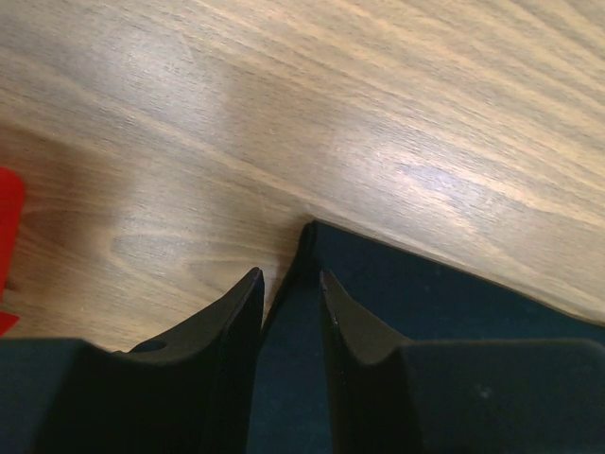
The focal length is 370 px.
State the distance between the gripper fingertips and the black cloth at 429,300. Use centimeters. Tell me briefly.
The separation between the fingertips and the black cloth at 429,300 measures 7.7 centimeters.
